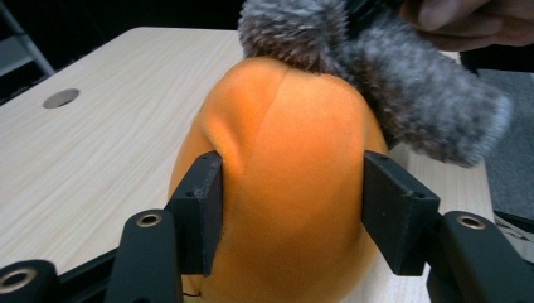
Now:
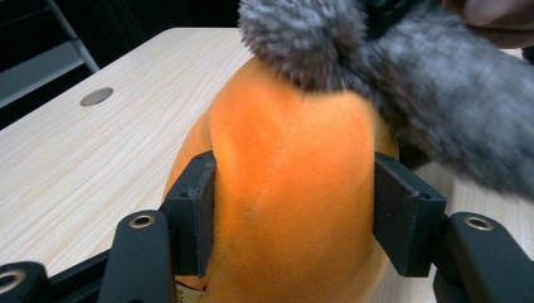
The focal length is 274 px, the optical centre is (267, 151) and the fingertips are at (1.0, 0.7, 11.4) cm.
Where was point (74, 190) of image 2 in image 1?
[48, 194]
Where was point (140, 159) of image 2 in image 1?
[117, 161]
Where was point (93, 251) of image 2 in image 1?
[76, 253]
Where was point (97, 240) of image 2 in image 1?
[79, 242]
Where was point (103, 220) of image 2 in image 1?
[84, 222]
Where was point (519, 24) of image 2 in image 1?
[458, 31]
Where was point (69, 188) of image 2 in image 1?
[43, 193]
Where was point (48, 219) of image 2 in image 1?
[23, 223]
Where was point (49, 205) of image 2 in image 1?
[21, 210]
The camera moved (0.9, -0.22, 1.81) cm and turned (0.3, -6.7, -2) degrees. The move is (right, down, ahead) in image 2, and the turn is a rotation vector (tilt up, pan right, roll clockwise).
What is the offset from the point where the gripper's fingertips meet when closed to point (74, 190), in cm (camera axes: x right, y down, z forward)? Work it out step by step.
Same point in image 1: (48, 194)
Lens distortion: small
Corrected for the turn = (48, 194) rotated by (-0.3, 6.7, 2) degrees = (95, 185)
Disparity in x = 95 − 74 = 21 px
Pixels from centre = 95 − 267 = -172 px
Depth = (focal length × move right − pixels from centre × move ahead) ÷ disparity = (274 × 0.9 − (-172) × 1.81) ÷ 21 = (246.6 − (-311.32)) ÷ 21 = 557.92 ÷ 21 = 26.6 cm
Right of the camera = (x − centre x) × depth ÷ focal length = (74 − 267) × 26.6 ÷ 274 = -18.7 cm
Down from the camera = (y − centre y) × depth ÷ focal length = (190 − 151) × 26.6 ÷ 274 = 3.8 cm
Offset = (right, down, depth) − fingertips = (-18.7, 3.8, 26.6) − (1.0, 0.7, 11.4) = (-19.7, 3.1, 15.2) cm
Is that point where the fingertips would close? no
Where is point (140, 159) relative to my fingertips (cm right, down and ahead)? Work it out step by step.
Same point in image 1: (117, 161)
Lens distortion: small
Corrected for the turn = (117, 161) rotated by (-0.3, 6.7, 2) degrees = (156, 157)
Disparity in x = 156 − 140 = 16 px
Pixels from centre = 156 − 267 = -111 px
Depth = (focal length × move right − pixels from centre × move ahead) ÷ disparity = (274 × 0.9 − (-111) × 1.81) ÷ 16 = (246.6 − (-200.91)) ÷ 16 = 447.51 ÷ 16 = 28.0 cm
Right of the camera = (x − centre x) × depth ÷ focal length = (140 − 267) × 28.0 ÷ 274 = -13.0 cm
Down from the camera = (y − centre y) × depth ÷ focal length = (159 − 151) × 28.0 ÷ 274 = 0.8 cm
Offset = (right, down, depth) − fingertips = (-13.0, 0.8, 28.0) − (1.0, 0.7, 11.4) = (-14.0, 0.1, 16.6) cm
Is that point where the fingertips would close? no
